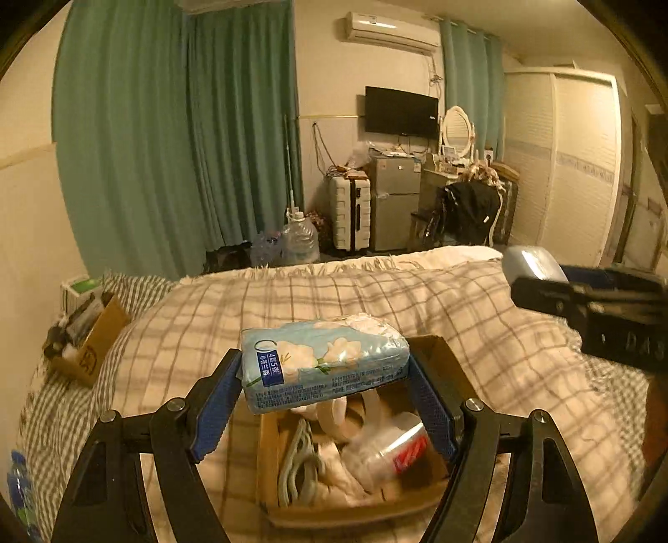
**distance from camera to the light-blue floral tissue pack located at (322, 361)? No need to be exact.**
Approx. 9 cm.

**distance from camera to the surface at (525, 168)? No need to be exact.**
Approx. 179 cm.

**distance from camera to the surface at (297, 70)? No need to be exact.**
Approx. 157 cm.

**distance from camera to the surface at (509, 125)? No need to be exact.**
Approx. 182 cm.

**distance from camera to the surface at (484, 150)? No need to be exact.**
Approx. 201 cm.

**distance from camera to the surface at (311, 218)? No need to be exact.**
Approx. 198 cm.

